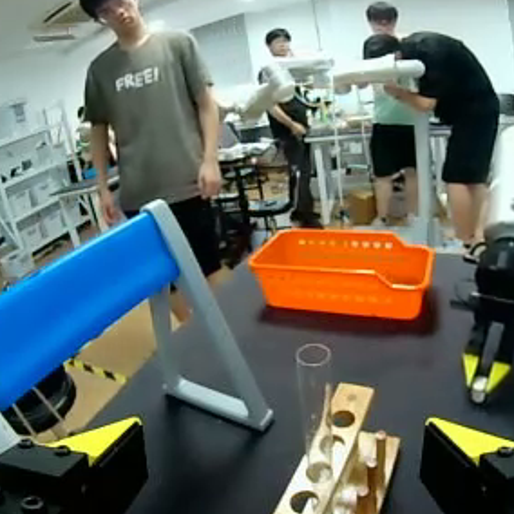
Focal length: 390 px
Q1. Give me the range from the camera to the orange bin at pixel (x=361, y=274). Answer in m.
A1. 0.561

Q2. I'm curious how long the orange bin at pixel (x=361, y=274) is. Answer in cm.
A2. 32.4

